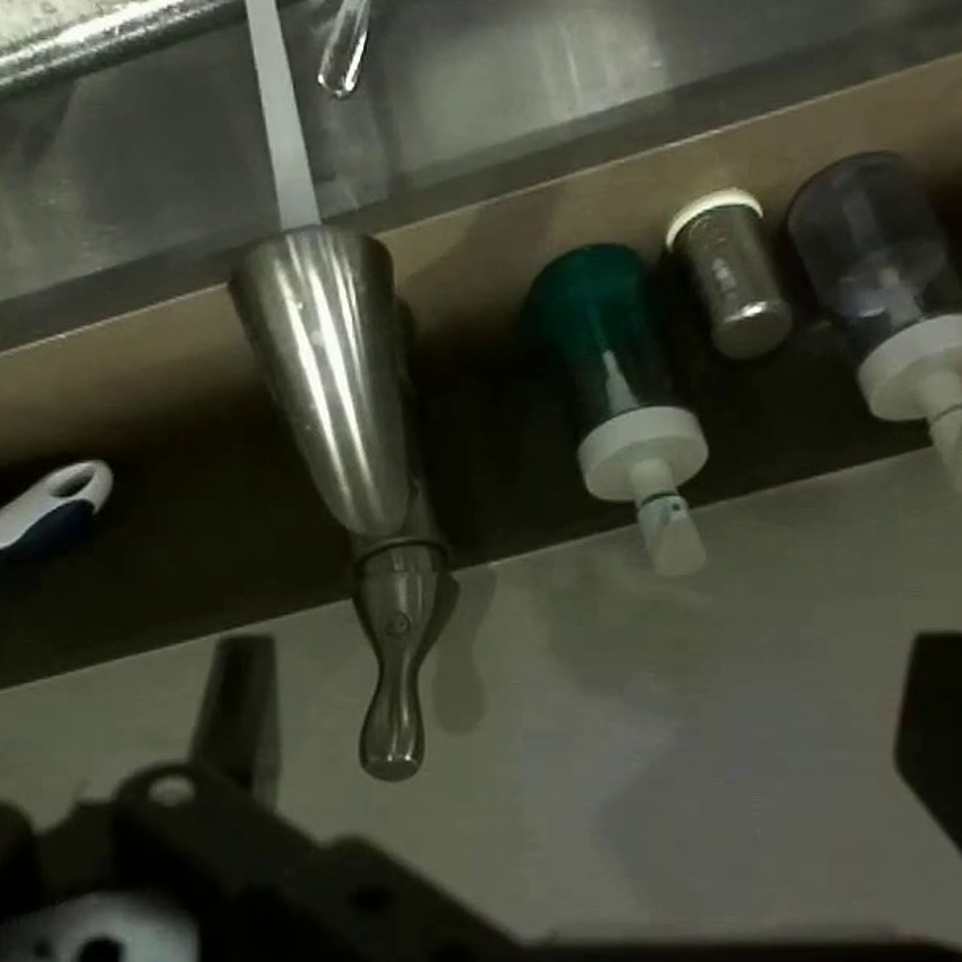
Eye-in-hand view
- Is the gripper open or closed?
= The gripper looks open, with its dark jaws spread wide apart.
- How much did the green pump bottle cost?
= I can't tell the price of the green bottle from the photo.
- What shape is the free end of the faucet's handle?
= It is rounded and bulb-like, widening after a narrow neck.
- Determine whether the small metal cylinder @ (735, 274) is narrower than 2 in.
= Yes
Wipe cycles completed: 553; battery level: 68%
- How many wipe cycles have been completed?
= 553 wipe cycles
- I want to know how far the lever handle @ (395, 672) is from the small metal cylinder @ (735, 274). Answer in inches. Just the number.
= 9.9
- How long is the small metal cylinder @ (735, 274) from one end to the other (inches)? Just the number.
= 3.2
